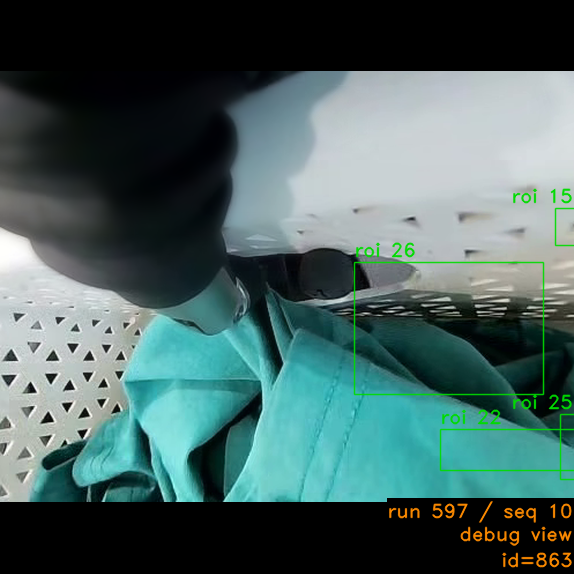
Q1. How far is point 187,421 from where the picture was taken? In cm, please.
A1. approximately 12.8 cm

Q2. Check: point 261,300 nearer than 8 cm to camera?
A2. no

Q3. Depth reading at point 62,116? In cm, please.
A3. approximately 3.9 cm

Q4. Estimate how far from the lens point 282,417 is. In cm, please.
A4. approximately 8.9 cm

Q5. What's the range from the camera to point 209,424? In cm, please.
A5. approximately 12.5 cm

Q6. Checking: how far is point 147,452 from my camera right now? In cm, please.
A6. approximately 15.6 cm

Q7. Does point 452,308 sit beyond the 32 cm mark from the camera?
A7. no

